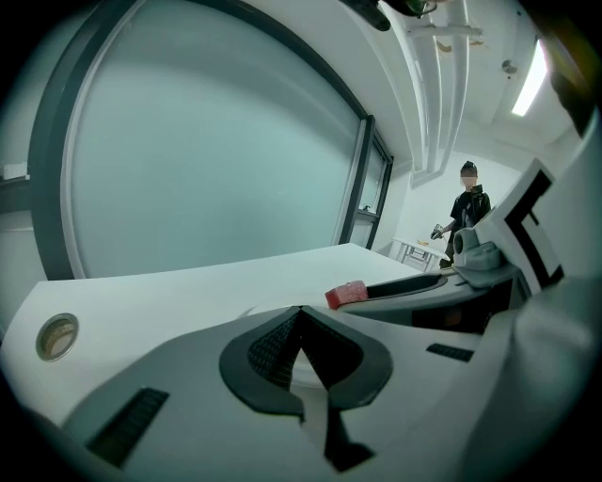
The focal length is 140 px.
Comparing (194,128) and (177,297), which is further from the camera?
(194,128)

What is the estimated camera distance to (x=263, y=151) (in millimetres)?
573

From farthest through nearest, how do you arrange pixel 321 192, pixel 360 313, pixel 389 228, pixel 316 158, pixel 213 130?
pixel 389 228 → pixel 321 192 → pixel 316 158 → pixel 213 130 → pixel 360 313

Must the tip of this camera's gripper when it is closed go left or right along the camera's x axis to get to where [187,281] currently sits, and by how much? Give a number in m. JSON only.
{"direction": "left", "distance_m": 0.186}

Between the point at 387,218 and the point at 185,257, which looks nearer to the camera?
the point at 185,257

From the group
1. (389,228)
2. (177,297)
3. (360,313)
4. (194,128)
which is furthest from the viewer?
(389,228)

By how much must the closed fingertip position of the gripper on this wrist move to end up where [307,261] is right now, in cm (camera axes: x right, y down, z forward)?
(0.9, 0.3, 25.2)

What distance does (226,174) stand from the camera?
0.503 meters

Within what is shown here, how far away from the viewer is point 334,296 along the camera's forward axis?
0.394 feet

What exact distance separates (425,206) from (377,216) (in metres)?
1.286

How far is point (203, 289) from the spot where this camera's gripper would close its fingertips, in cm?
17.2

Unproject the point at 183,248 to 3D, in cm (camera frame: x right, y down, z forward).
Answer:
(-46.4, 3.4, 47.3)

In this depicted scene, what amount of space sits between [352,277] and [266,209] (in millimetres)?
528

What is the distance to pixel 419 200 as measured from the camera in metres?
2.120

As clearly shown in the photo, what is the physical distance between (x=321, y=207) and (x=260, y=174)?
52.1 centimetres

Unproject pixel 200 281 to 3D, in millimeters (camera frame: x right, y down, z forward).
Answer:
(-160, 67, 197)

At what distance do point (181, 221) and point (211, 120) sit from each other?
39.5cm

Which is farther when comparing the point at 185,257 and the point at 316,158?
the point at 316,158

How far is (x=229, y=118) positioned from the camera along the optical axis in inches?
16.45

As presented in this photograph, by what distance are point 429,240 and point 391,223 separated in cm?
116.0

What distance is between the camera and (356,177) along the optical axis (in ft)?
3.635

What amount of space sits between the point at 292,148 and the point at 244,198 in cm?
36.4

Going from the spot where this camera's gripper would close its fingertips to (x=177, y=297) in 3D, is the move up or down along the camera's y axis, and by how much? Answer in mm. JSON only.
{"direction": "down", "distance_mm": 27}

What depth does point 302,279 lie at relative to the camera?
0.284 m

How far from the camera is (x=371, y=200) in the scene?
1.639 meters

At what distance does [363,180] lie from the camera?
110.7cm

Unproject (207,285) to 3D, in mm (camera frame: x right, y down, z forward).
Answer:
(-146, 72, 194)
